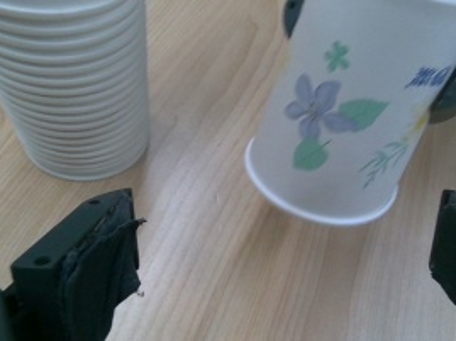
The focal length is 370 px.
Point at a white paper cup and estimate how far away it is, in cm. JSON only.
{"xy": [375, 53], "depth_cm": 11.4}
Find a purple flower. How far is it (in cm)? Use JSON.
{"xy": [314, 106], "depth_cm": 13.3}
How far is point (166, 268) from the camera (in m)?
0.190
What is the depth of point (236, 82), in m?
0.270
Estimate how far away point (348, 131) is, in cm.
13.2
